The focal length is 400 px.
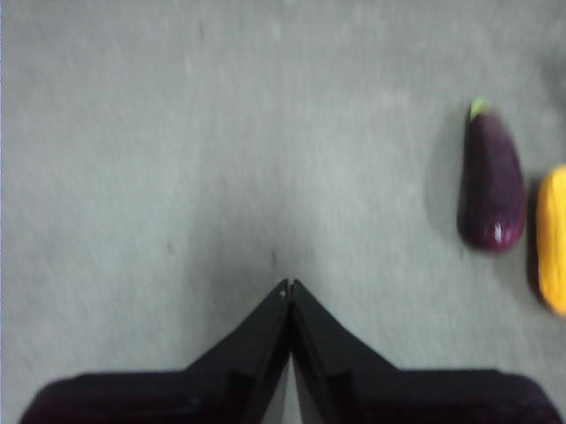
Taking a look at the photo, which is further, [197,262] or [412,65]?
[412,65]

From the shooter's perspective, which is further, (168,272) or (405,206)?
(405,206)

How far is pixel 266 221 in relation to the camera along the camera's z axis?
312 mm

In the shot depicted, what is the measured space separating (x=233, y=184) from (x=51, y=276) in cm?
14.2

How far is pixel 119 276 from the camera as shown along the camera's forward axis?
275mm

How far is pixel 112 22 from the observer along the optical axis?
1.353 feet

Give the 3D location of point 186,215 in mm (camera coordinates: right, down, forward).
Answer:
(-79, 2, 306)

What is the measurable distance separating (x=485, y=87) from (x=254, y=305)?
13.68 inches

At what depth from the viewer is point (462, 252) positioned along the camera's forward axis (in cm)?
32.2

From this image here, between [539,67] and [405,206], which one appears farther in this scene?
[539,67]

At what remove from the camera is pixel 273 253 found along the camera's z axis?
29.8cm

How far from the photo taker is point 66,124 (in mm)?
335

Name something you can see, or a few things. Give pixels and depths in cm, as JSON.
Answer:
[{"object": "eggplant", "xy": [491, 181], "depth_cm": 32.9}]

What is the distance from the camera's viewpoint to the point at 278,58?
1.363 feet

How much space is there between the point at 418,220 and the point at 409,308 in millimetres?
79

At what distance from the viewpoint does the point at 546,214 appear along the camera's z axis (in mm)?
327

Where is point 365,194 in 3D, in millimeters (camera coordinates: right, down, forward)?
(64, -15, 339)

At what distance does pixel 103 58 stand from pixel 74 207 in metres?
0.165
